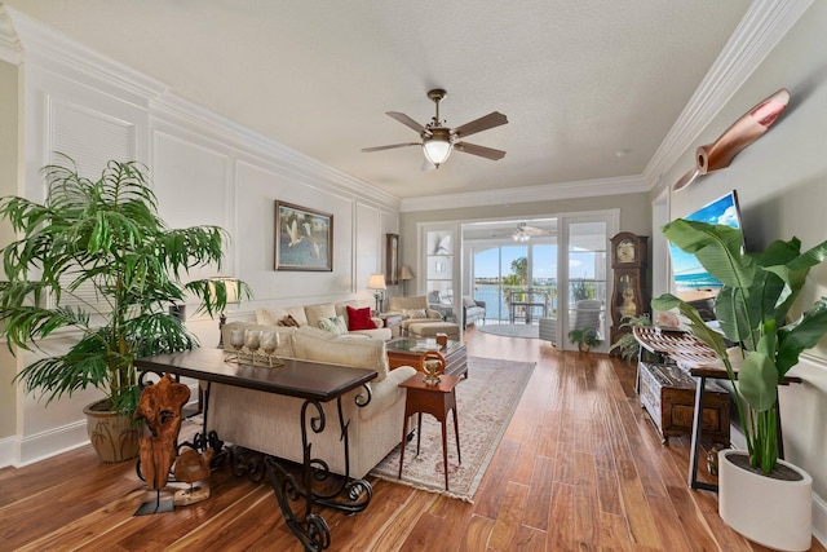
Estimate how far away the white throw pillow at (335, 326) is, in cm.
469.5
